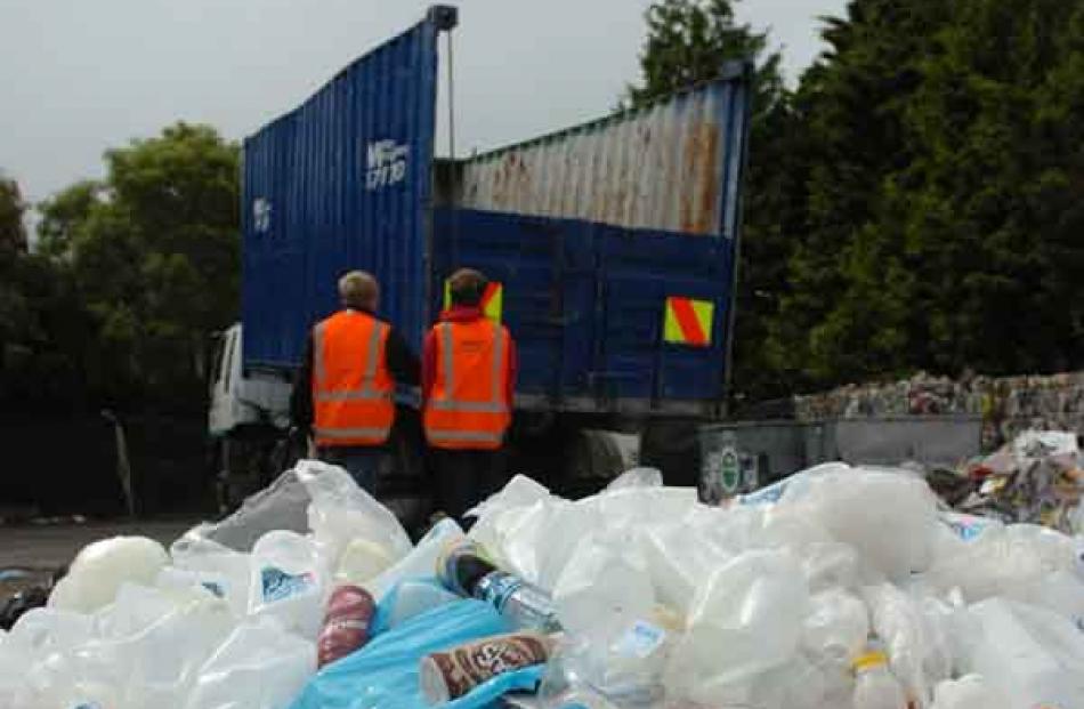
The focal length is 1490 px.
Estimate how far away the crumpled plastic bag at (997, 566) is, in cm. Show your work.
Edge pixels: (930, 566), (1077, 555)
True size ~ 29.1 cm
Apparent size = sqrt((1077 - 930)**2 + (566 - 555)**2) = 147 px
Depth = focal length * true size / apparent size = 1490 * 29.1 / 147 = 295.0 cm
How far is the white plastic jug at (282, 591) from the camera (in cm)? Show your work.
Edge pixels: (289, 531), (289, 629)
True size ~ 21.2 cm
Apparent size = 629 - 531 = 98 px
Depth = focal length * true size / apparent size = 1490 * 21.2 / 98 = 322.3 cm
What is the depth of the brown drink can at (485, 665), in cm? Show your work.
Edge pixels: (420, 683), (554, 642)
True size ~ 23.6 cm
Apparent size = sqrt((554 - 420)**2 + (683 - 642)**2) = 140 px
Depth = focal length * true size / apparent size = 1490 * 23.6 / 140 = 251.2 cm
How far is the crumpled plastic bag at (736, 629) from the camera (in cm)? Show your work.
Edge pixels: (749, 550), (748, 708)
True size ~ 26.2 cm
Apparent size = sqrt((749 - 748)**2 + (708 - 550)**2) = 158 px
Depth = focal length * true size / apparent size = 1490 * 26.2 / 158 = 247.1 cm
